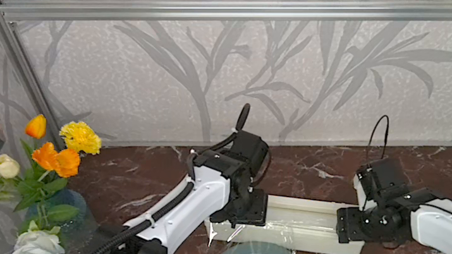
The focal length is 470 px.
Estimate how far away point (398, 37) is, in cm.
104.0
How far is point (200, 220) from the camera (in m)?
0.662
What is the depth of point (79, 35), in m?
1.021
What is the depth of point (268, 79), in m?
1.121
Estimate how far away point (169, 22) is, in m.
1.004
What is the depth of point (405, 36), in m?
1.039
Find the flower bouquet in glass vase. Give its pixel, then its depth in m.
(42, 189), 0.854 m
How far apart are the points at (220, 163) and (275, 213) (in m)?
0.319
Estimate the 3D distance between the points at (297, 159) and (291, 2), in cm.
39.5
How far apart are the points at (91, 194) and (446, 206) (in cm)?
83.0
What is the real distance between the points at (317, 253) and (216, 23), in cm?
54.5
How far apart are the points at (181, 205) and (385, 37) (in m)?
0.668
